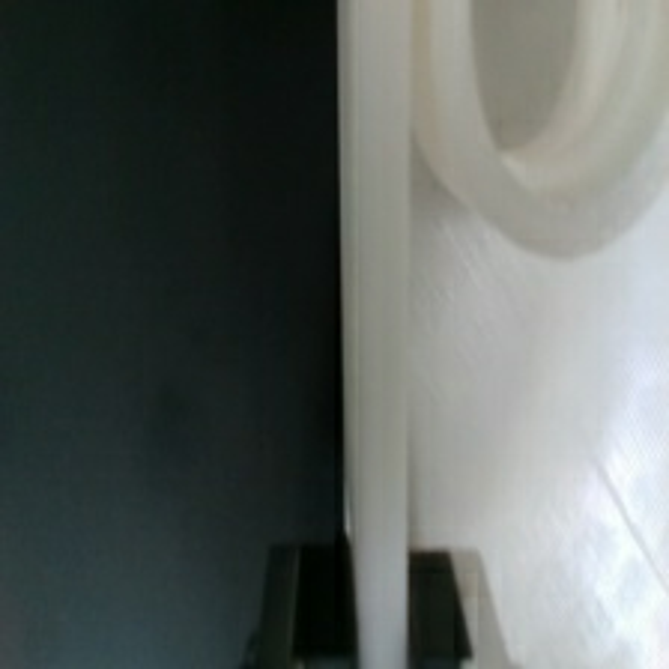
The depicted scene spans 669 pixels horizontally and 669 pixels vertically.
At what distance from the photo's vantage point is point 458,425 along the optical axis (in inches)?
4.22

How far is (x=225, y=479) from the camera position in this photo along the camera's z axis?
0.306 ft

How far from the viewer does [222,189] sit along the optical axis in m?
0.085

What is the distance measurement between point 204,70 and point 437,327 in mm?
56

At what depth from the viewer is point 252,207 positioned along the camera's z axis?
85 mm

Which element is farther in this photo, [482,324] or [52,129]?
[482,324]

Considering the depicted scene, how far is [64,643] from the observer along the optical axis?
9.7cm

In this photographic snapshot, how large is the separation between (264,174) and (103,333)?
1.34 inches

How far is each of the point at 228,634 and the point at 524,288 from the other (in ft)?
0.248

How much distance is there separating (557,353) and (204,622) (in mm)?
83

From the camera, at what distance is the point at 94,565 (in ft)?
0.310

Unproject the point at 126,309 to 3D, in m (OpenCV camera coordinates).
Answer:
(-0.039, -0.002, 0.087)

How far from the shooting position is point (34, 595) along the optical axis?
9.4cm

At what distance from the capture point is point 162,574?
3.76 inches

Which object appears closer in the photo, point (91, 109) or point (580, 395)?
point (91, 109)

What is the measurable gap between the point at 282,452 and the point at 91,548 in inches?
1.55

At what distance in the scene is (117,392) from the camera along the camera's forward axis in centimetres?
8.9

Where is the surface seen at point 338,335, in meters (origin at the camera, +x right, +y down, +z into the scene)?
(0.000, 0.001, 0.091)

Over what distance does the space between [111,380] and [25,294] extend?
1.7 centimetres

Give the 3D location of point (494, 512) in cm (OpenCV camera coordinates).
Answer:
(3.6, 2.4, 11.1)

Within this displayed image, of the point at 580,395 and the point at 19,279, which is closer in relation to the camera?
the point at 19,279
